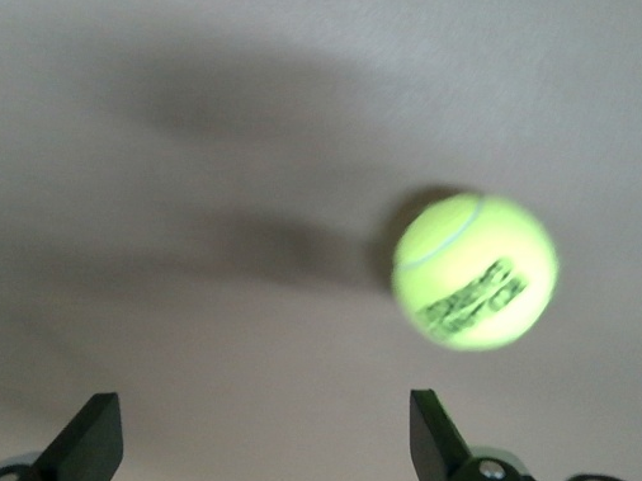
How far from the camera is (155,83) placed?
0.753ft

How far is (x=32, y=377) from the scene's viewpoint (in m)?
0.28

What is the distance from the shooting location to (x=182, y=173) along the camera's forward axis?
0.801ft

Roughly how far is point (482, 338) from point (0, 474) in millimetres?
168

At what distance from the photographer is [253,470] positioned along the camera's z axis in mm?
303

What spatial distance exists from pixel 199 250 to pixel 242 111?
7.7 cm

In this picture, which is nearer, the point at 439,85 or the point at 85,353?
the point at 439,85

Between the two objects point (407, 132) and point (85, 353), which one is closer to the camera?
point (407, 132)

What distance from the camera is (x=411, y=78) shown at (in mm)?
231

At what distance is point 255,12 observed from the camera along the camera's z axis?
0.22m

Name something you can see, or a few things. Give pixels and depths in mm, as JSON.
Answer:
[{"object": "yellow-green tennis ball", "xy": [476, 273], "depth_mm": 191}]

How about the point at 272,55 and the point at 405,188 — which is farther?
the point at 405,188

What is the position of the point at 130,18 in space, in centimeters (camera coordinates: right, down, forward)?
(-8.9, -10.4, 22.0)

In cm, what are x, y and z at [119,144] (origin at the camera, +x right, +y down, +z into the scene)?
(-10.1, -4.8, 23.9)

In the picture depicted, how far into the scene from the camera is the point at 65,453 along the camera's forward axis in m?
0.12

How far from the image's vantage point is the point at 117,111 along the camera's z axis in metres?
0.23

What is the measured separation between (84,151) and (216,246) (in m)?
0.08

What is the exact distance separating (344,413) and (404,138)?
161mm
